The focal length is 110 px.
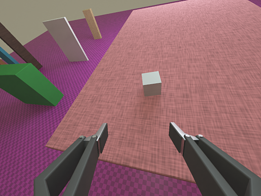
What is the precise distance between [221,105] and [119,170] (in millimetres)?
830

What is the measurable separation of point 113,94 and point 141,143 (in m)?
0.192

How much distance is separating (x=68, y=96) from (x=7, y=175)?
91.5cm

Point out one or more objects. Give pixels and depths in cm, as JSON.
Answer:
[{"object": "cube", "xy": [151, 83], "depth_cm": 29.8}]

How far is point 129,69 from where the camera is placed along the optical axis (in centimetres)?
44.8

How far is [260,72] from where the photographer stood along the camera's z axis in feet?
1.033

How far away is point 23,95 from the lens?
1335 millimetres

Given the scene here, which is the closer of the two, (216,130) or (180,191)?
(216,130)

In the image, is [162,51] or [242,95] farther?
[162,51]

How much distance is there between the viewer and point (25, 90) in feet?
4.033

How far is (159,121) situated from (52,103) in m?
1.523

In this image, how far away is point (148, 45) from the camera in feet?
1.779

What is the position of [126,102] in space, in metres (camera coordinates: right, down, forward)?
(-0.011, 0.015, 0.339)

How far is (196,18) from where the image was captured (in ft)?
2.089

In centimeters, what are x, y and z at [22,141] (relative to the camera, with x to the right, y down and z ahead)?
(-117.6, 46.9, 116.4)

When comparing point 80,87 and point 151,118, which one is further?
point 80,87

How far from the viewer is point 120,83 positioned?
40.4 centimetres

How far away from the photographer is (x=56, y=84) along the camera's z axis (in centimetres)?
172.4
